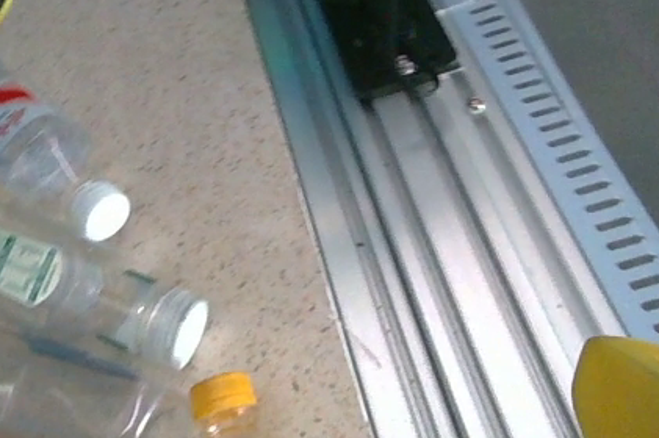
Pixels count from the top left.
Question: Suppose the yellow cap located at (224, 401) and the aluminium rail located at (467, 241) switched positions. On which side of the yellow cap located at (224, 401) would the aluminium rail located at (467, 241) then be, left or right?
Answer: left

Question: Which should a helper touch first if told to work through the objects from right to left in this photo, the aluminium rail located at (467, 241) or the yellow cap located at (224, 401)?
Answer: the aluminium rail

